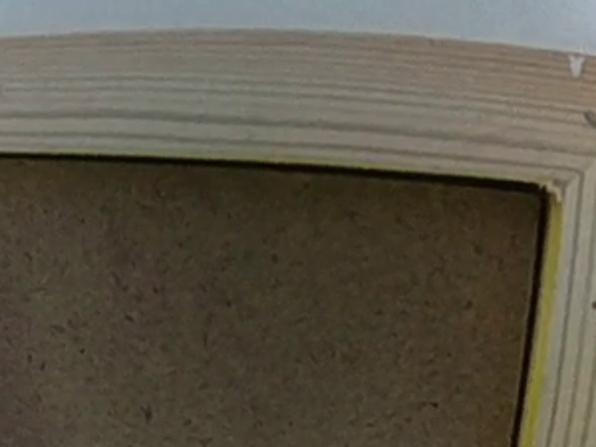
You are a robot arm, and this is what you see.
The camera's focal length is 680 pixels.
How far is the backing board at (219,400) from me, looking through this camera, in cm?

8.6 centimeters

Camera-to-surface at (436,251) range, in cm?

8.0 centimeters

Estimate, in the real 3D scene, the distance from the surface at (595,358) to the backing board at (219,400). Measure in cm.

4.7 centimeters

